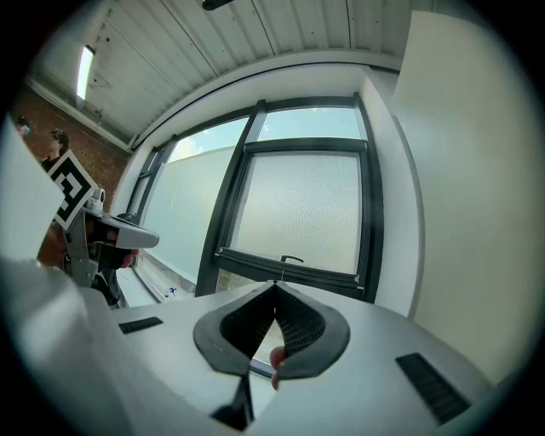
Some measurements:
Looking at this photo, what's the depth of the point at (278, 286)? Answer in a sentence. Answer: It's roughly 0.099 meters from the lens.
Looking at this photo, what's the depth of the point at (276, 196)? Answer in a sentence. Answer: It's roughly 0.821 meters from the lens.
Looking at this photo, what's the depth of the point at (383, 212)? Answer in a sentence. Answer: It's roughly 0.502 meters from the lens.
